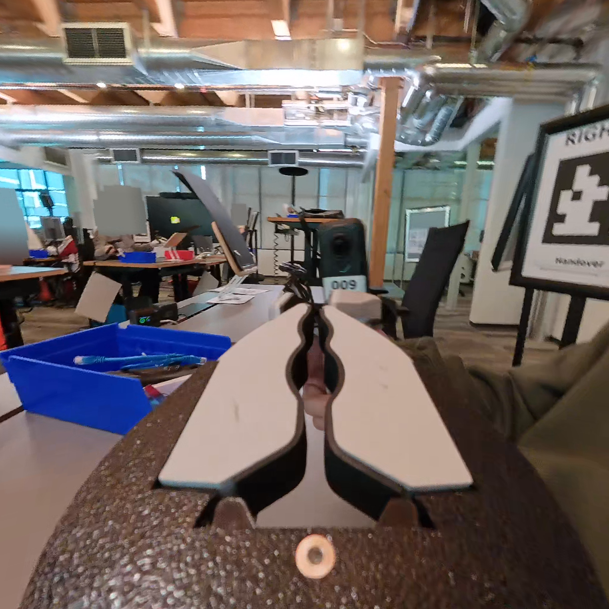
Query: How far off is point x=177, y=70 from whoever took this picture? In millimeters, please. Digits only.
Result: 3590
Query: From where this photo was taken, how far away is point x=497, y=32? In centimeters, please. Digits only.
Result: 290.4
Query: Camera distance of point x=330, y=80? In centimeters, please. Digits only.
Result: 355.2
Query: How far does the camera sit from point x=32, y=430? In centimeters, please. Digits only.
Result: 48.2
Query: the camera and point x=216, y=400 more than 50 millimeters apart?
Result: Yes.
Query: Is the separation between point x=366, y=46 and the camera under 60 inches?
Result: No.
